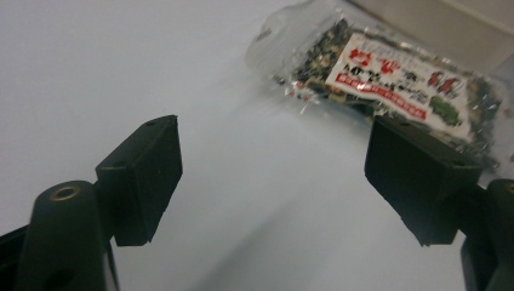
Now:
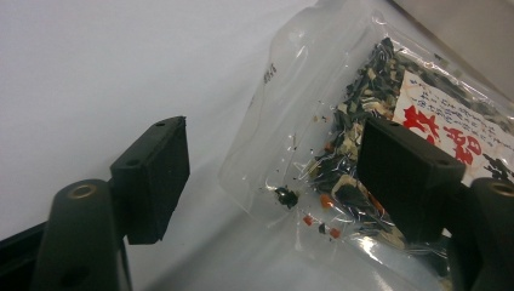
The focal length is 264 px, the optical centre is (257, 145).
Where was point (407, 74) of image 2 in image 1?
[354, 34]
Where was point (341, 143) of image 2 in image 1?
[309, 63]
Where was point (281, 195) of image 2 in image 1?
[276, 80]
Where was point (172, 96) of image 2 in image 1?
[218, 52]
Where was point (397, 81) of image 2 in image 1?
[347, 38]
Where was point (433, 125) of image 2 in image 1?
[368, 57]
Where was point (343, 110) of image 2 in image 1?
[311, 50]
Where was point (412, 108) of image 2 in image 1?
[356, 50]
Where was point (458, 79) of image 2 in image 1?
[392, 36]
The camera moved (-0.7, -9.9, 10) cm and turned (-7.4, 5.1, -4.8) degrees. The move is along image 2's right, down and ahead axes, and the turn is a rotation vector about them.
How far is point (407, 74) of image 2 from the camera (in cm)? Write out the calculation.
Match in image 1: (354, 34)
Lens distortion: small
Without the rotation = (354, 34) rotated by (7.4, -5.1, 4.8) degrees = (344, 4)
Shift in y = 4 − 74 = -70 px
Pixels from centre = 4 − 145 = -141 px
Depth = (focal length × move down − pixels from centre × move ahead) ÷ shift = (264 × (-9.9) − (-141) × 10) ÷ (-70) = (-2613.6 − (-1410)) ÷ (-70) = -1203.6 ÷ (-70) = 17.2 cm
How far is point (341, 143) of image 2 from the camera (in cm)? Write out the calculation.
Match in image 1: (309, 63)
Lens distortion: small
Without the rotation = (309, 63) rotated by (7.4, -5.1, 4.8) degrees = (295, 29)
Shift in y = 29 − 143 = -114 px
Pixels from centre = 29 − 145 = -116 px
Depth = (focal length × move down − pixels from centre × move ahead) ÷ shift = (264 × (-9.9) − (-116) × 10) ÷ (-114) = (-2613.6 − (-1160)) ÷ (-114) = -1453.6 ÷ (-114) = 12.8 cm
